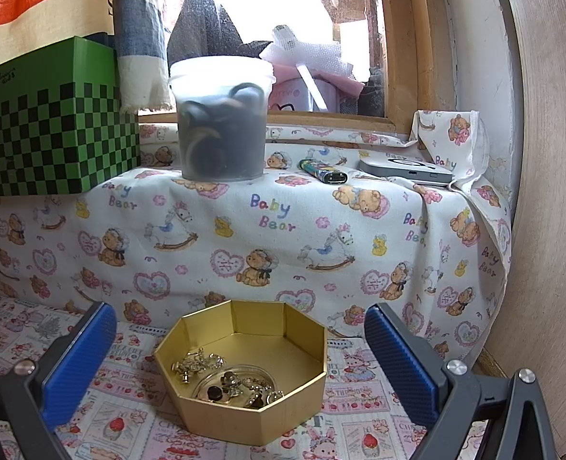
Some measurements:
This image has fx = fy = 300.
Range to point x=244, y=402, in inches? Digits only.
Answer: 7.3
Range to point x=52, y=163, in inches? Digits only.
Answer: 7.1
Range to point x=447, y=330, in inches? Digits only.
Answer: 11.3
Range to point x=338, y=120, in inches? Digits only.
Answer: 14.2
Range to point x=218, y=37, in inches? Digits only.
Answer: 23.3
